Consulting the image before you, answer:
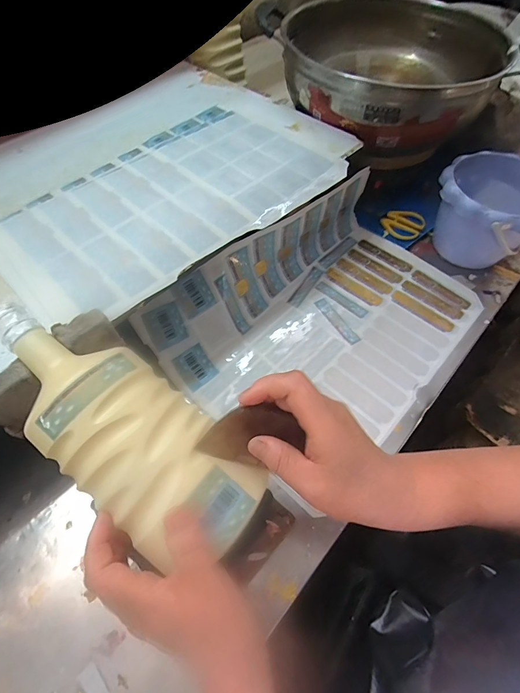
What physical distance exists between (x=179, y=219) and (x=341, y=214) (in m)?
0.265

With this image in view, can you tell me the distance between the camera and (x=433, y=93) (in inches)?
17.21

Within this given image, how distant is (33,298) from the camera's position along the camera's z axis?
357 millimetres

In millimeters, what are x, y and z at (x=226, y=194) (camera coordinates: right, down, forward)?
(-40, -182, 434)

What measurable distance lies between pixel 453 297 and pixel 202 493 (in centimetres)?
45.6

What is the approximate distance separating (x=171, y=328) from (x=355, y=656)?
368mm

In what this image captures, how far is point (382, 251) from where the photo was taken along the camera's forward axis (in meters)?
0.565

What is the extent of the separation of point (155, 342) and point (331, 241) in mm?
326

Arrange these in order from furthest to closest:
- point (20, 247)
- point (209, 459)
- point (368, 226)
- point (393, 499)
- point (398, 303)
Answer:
1. point (368, 226)
2. point (398, 303)
3. point (20, 247)
4. point (209, 459)
5. point (393, 499)

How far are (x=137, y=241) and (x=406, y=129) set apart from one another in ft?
1.225

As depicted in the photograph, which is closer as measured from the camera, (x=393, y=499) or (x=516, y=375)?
(x=393, y=499)

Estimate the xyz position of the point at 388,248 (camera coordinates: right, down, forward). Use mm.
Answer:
(205, -155, 565)

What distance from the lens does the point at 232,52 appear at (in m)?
0.622

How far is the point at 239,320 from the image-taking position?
1.573ft

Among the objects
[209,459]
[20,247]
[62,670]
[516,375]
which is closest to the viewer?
[209,459]

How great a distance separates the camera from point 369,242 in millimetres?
577

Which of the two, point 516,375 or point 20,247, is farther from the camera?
point 516,375

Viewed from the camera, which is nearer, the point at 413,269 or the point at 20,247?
the point at 20,247

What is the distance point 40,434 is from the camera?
260 mm

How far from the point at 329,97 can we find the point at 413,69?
213mm

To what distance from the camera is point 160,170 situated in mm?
465

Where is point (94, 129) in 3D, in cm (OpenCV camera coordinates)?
(-23.7, -30.9, 52.3)

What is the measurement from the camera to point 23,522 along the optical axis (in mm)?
365
